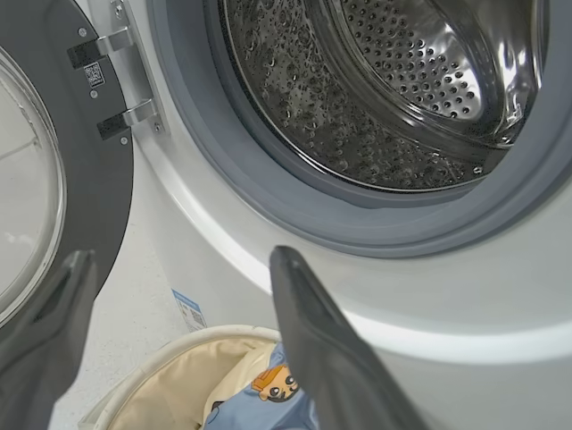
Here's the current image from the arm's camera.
How far away does the point at 415,61 sit from the point where this was shot?
[a] 65.1 cm
[b] 36.1 cm
[a] 65.1 cm
what is distance of the point at 570,262 to the camera
[a] 43.4 cm
[b] 66.2 cm
[c] 28.5 cm
[c] 28.5 cm
So how far is the point at 516,408 from the point at 570,262?
[a] 6.7 cm
[b] 11.7 cm
[b] 11.7 cm
Given the point at 516,408 and the point at 114,241, return the one closer to the camera.
[a] the point at 114,241
[b] the point at 516,408
[b] the point at 516,408
Looking from the camera, how much further away is the point at 414,147 than the point at 221,257?
[a] 27.3 cm
[b] 42.0 cm
[c] 17.8 cm
[d] 11.6 cm
[c] 17.8 cm
What's the distance between the point at 239,342 and the point at 114,241?
[a] 17.6 cm
[b] 65.6 cm
[c] 33.9 cm
[a] 17.6 cm
Give me the depth of the point at 239,342.
[a] 31.7 cm
[b] 48.5 cm
[b] 48.5 cm
